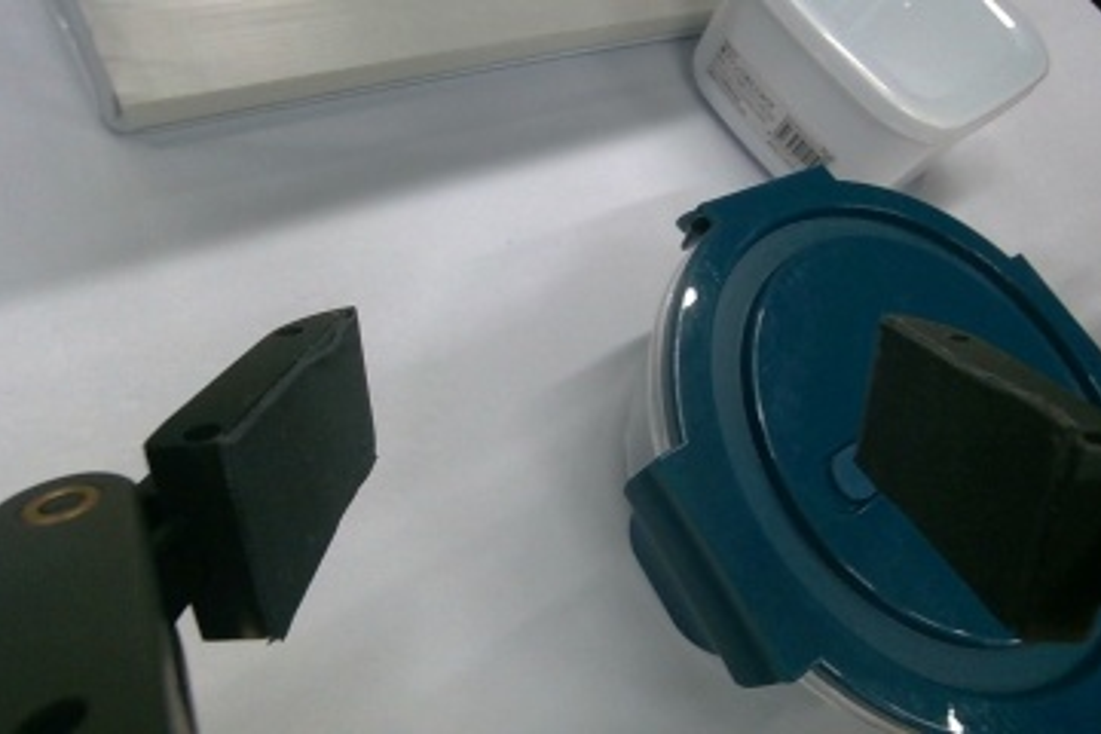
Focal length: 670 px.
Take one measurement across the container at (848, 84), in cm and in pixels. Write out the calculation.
Actual size ~ 12.5 cm
Edges: (704, 93), (1026, 93)
Apparent size = 1026 - 704 = 322 px
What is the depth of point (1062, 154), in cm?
38.0
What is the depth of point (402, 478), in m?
0.19
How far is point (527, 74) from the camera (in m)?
0.27
